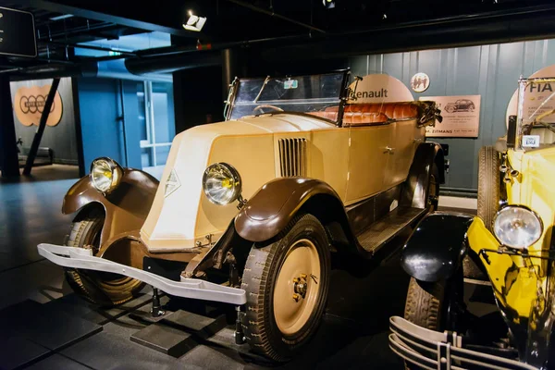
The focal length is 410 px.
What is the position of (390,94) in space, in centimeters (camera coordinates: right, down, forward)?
(201, -160, 735)

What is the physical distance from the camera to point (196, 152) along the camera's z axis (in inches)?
111

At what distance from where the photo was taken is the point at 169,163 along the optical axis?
3.01 m

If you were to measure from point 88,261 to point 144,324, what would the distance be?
30.3 inches

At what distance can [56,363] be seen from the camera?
2.60 metres

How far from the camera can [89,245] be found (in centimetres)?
319

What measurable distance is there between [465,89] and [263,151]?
510cm

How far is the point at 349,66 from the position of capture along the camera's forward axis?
25.2ft

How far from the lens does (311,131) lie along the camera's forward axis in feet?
10.7

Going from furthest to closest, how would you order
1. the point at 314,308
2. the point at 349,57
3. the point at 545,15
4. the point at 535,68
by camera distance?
the point at 349,57 > the point at 535,68 > the point at 545,15 > the point at 314,308

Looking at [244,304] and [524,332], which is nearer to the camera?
[524,332]

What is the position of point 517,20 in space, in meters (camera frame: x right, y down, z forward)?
(3.10, -2.12, 5.36)

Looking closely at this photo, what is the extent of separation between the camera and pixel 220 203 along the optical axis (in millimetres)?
2504

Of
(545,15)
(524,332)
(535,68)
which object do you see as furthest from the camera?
(535,68)

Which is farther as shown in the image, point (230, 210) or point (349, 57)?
point (349, 57)

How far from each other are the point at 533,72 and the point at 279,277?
575 cm

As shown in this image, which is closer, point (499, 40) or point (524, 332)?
point (524, 332)

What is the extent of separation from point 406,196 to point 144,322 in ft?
10.9

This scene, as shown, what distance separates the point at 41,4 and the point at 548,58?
700cm

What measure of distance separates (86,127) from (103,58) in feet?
7.40

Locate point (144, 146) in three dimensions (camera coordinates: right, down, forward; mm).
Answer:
(-4535, -1312, 14164)

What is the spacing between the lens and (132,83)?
12.9m

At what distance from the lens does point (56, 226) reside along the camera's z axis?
6.11m
